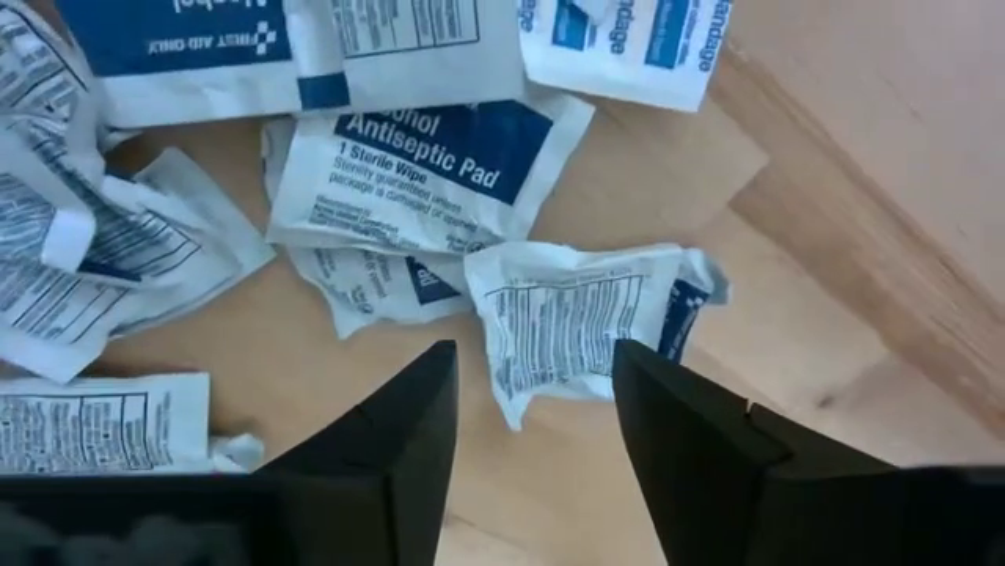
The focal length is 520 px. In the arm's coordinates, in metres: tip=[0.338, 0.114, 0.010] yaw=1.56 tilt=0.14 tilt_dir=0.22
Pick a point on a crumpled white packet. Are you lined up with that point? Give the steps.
Crumpled white packet: pixel (584, 319)
Where the gripper would land: (545, 336)
Offset right in the image ≈ 0.010 m
Offset up in the image ≈ 0.004 m
Image right, in the arm's axes = (cos(yaw), sin(yaw)) = (cos(1.56), sin(1.56)) = (0.011, 1.000)
Image up, in the arm's axes = (-sin(yaw), cos(yaw)) = (-1.000, 0.011)
Move = offset right · image right + offset up · image up = 0.010 · (0.011, 1.000) + 0.004 · (-1.000, 0.011) = (-0.004, 0.010) m
New position = tip + move = (0.338, 0.114) + (-0.004, 0.010) = (0.334, 0.124) m
Length of the move = √((-0.004)² + 0.010²) = 0.011 m
Lined up (within 0.02 m)? 0.011 < 0.02, so yes
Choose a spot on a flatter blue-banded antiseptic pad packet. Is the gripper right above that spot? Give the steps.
Flatter blue-banded antiseptic pad packet: pixel (424, 173)
Where the gripper would land: (545, 336)
Offset right in the image ≈ -0.025 m
Offset up in the image ≈ 0.039 m
Image right, in the arm's axes = (cos(yaw), sin(yaw)) = (cos(1.56), sin(1.56)) = (0.011, 1.000)
Image up, in the arm's axes = (-sin(yaw), cos(yaw)) = (-1.000, 0.011)
Move = offset right · image right + offset up · image up = -0.025 · (0.011, 1.000) + 0.039 · (-1.000, 0.011) = (-0.039, -0.025) m
New position = tip + move = (0.338, 0.114) + (-0.039, -0.025) = (0.299, 0.089) m
Length of the move = √((-0.039)² + (-0.025)²) = 0.046 m
Lined up (within 0.02 m)? 0.046 ≥ 0.02, so no
